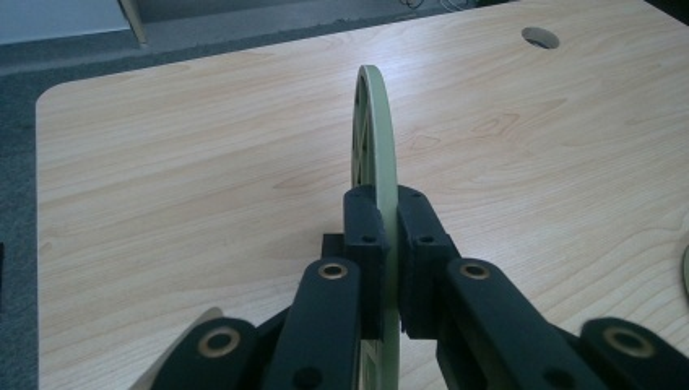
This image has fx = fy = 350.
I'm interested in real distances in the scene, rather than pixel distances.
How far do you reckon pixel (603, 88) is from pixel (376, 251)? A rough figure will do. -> 45 centimeters
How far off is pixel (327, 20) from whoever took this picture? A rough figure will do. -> 146 centimeters
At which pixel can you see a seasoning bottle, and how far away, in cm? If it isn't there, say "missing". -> missing
